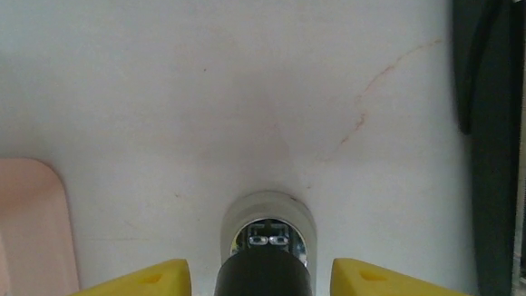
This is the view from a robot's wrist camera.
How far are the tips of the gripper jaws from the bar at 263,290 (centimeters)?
1.8 cm away.

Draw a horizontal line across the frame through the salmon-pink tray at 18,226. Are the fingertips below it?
Yes.

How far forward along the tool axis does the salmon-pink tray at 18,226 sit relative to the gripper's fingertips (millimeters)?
16 mm ahead.

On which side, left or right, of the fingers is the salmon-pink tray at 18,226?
The answer is left.

